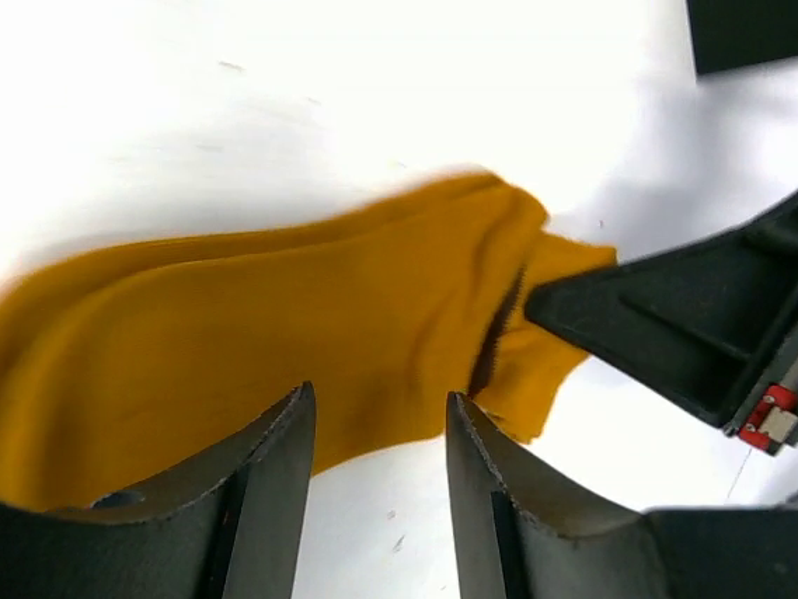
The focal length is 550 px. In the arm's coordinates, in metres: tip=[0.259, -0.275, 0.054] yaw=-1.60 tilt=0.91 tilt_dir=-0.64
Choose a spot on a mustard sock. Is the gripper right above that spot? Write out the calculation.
Mustard sock: pixel (128, 354)
Going straight down, the gripper lands at: (308, 370)
Offset right in the picture: about -0.054 m
Offset up in the picture: about 0.011 m
Picture right, in the arm's axes = (cos(yaw), sin(yaw)) = (cos(-1.60), sin(-1.60)) = (-0.029, -1.000)
Picture up, in the arm's axes = (-sin(yaw), cos(yaw)) = (1.000, -0.029)
Move = offset right * picture right + offset up * picture up = -0.054 * (-0.029, -1.000) + 0.011 * (1.000, -0.029) = (0.013, 0.054) m
New position = tip + move = (0.259, -0.275) + (0.013, 0.054) = (0.272, -0.221) m
Length of the move = sqrt(0.013^2 + 0.054^2) = 0.056 m
Lined up (within 0.02 m)? 0.056 >= 0.02, so no
